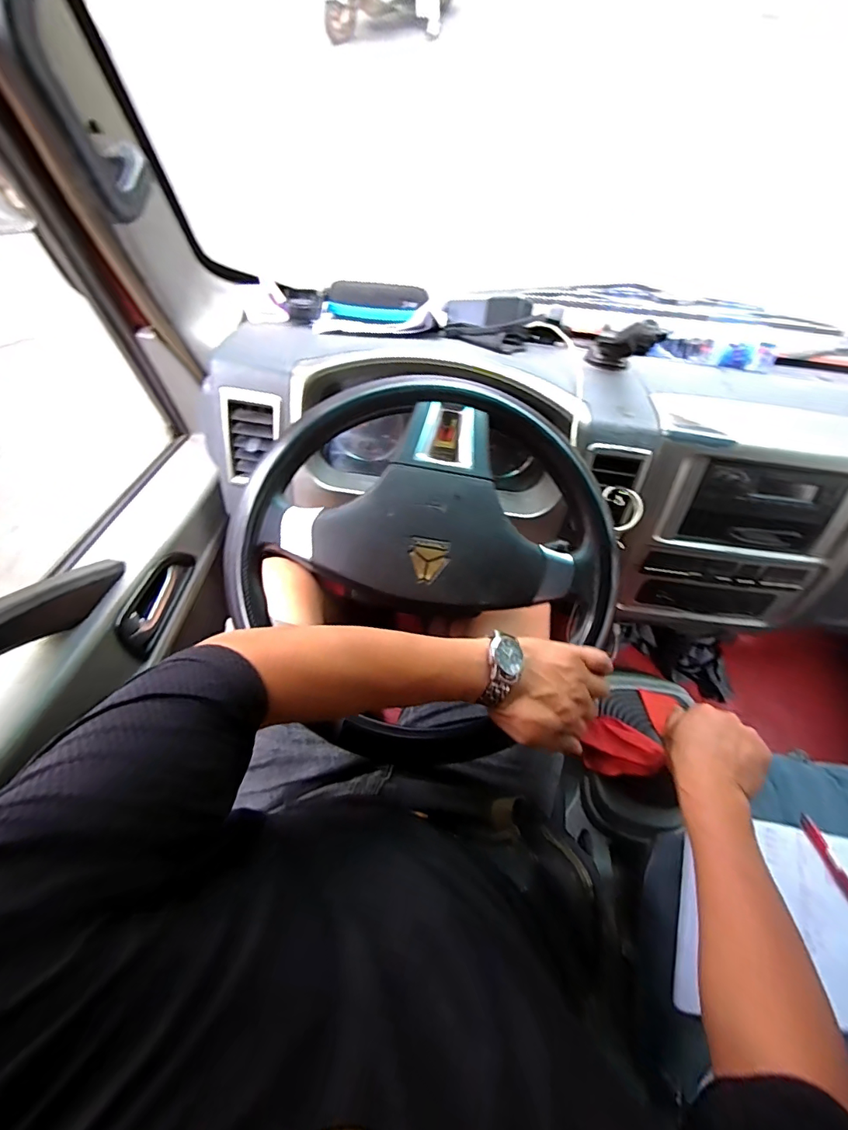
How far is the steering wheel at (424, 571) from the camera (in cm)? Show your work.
Endpoints: (224, 569), (618, 569)
Physical span ≈ 45.3 cm
Span in pixels = 618 − 224 = 394 px
Focal length ≈ 480 px
Depth = focal length × physical span ÷ span in pixels = 480 × 45.3 ÷ 394 = 55.2 cm
